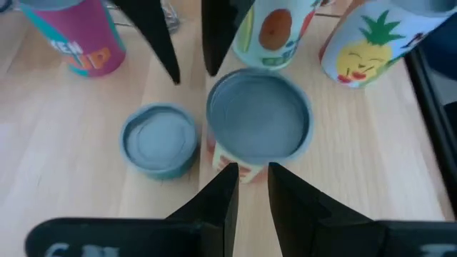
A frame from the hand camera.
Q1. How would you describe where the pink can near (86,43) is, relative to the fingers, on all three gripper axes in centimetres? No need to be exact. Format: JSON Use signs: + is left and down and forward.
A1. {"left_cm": 14, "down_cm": -6, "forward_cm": 13}

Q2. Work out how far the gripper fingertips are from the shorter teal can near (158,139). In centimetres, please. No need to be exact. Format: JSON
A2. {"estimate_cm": 12}

